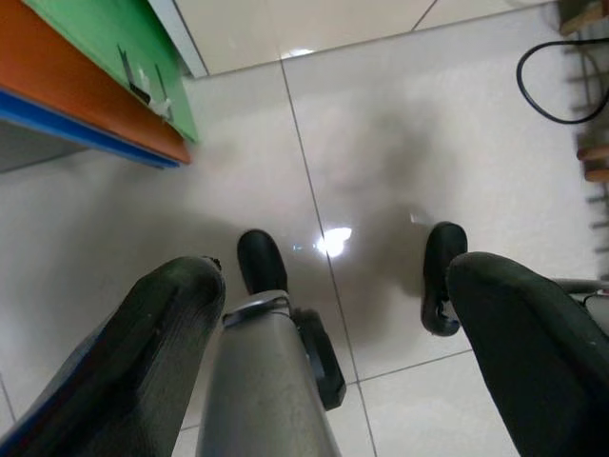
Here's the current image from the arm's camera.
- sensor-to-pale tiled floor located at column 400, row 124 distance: 65.1 cm
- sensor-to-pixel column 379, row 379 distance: 68.9 cm
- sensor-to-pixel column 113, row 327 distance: 6.4 cm
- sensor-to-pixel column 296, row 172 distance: 64.6 cm
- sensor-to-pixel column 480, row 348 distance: 8.9 cm
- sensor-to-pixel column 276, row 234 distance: 65.5 cm
